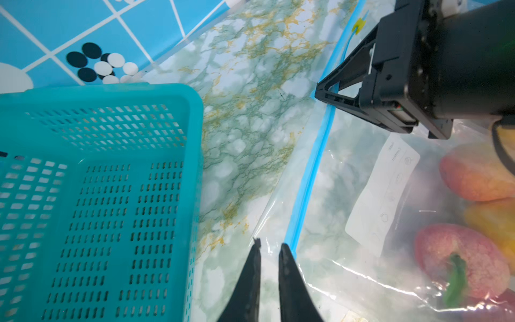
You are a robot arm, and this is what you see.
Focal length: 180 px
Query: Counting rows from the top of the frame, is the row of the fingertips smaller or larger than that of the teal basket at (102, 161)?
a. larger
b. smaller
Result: a. larger
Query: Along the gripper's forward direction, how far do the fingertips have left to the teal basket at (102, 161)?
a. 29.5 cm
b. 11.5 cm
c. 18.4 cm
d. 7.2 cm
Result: c. 18.4 cm
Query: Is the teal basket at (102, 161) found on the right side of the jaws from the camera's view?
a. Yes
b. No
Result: b. No
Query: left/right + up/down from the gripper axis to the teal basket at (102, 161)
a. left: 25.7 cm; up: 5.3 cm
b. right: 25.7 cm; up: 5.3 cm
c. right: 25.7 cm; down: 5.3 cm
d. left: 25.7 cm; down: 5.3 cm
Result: d. left: 25.7 cm; down: 5.3 cm
